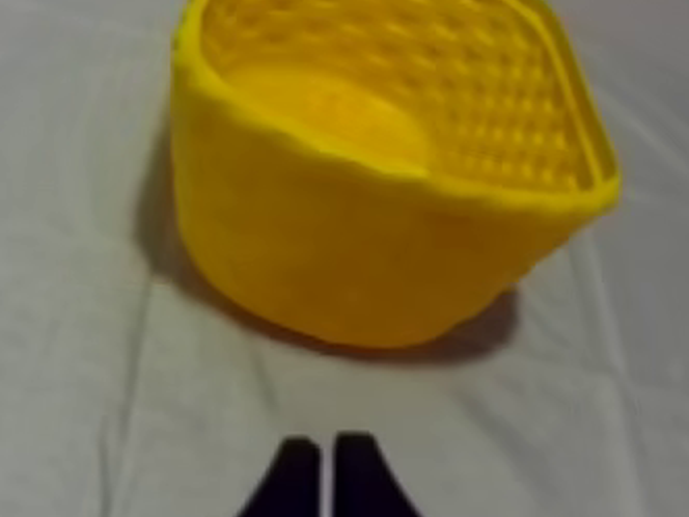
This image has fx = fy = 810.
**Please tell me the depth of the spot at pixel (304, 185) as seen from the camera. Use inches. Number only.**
9.9

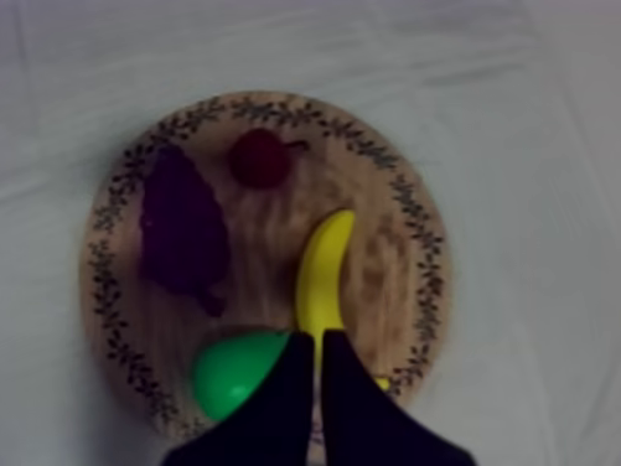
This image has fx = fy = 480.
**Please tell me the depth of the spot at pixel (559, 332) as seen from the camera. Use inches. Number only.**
16.8

